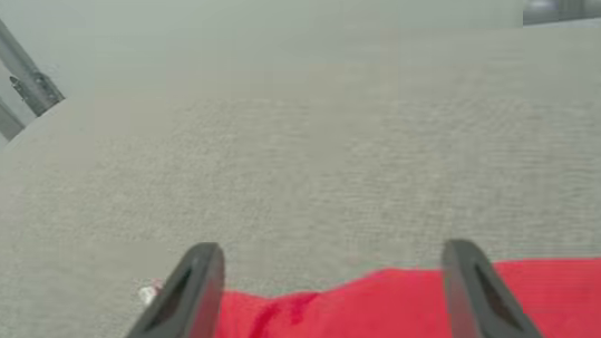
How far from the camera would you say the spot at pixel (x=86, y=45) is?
About 1.071 meters.
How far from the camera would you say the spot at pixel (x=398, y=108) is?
About 0.361 meters.
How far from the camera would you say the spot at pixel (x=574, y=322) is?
About 0.183 meters.
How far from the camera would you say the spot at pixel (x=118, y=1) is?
About 0.955 meters.
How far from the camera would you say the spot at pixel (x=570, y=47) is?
About 0.351 meters.
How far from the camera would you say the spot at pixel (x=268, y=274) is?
About 0.287 meters.
